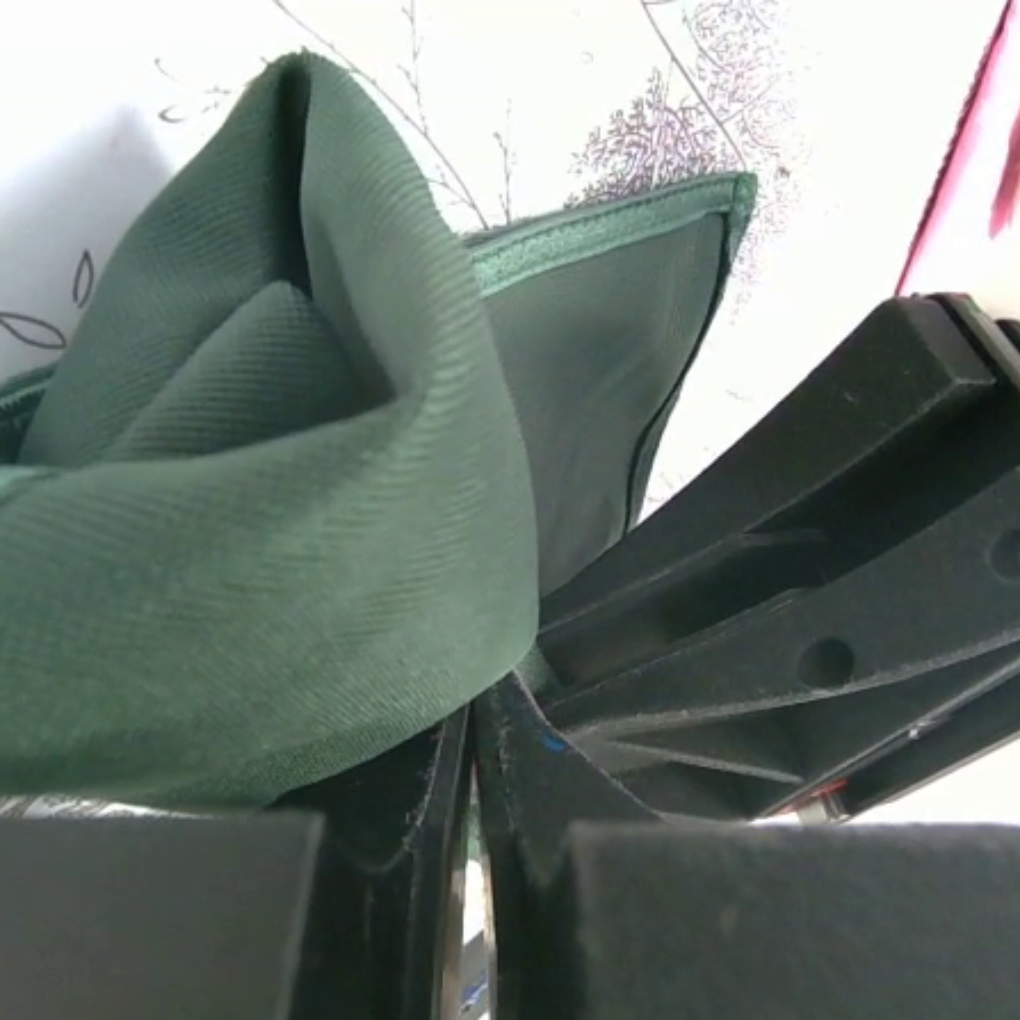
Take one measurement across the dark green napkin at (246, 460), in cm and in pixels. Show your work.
Physical size: about 5.5 cm
Opposite edges: (98, 293), (461, 703)
Size in pixels = sqrt((461 - 98)^2 + (703 - 293)^2) = 548 px
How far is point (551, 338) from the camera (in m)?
0.155
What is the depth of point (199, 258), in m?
0.080
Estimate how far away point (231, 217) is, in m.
0.081
